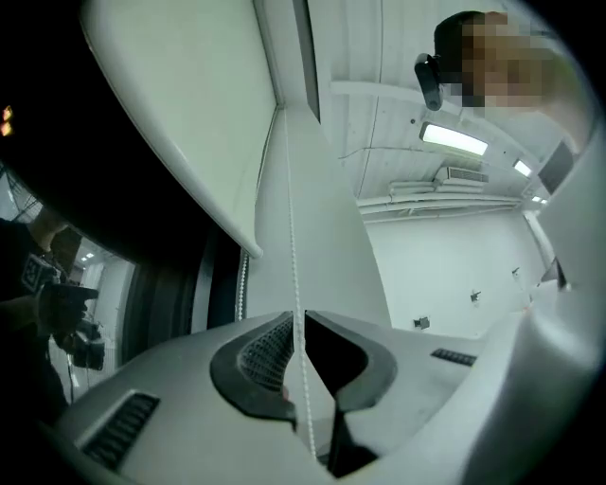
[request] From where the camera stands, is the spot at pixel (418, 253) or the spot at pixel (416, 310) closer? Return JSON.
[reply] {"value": "spot at pixel (416, 310)"}
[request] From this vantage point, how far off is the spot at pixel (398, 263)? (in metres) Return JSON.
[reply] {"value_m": 1.87}
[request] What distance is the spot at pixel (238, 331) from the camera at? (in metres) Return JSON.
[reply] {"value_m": 0.07}
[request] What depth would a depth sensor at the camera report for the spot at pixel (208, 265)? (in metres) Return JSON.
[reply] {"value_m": 0.19}
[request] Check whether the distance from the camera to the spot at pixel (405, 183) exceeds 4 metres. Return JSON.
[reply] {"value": false}
